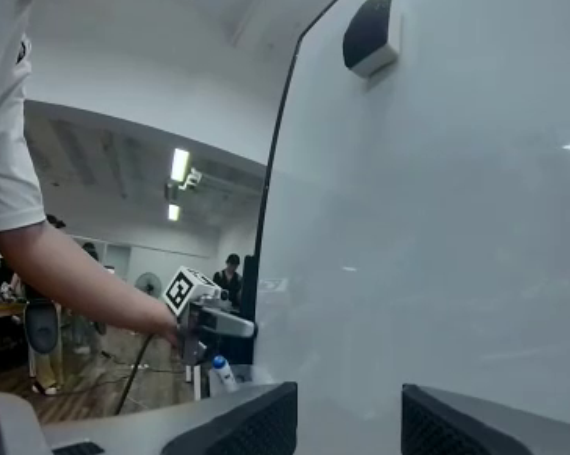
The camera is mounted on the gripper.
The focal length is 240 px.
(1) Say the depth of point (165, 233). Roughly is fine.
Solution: 21 feet
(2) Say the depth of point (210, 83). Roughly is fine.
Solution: 7 feet
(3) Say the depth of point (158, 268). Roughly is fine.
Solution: 20 feet
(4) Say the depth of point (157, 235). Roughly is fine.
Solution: 20 feet
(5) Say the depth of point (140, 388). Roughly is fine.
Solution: 7 feet
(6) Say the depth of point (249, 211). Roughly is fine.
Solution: 16 feet
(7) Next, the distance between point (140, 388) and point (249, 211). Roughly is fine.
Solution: 11 feet
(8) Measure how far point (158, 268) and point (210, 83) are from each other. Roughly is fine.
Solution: 17 feet
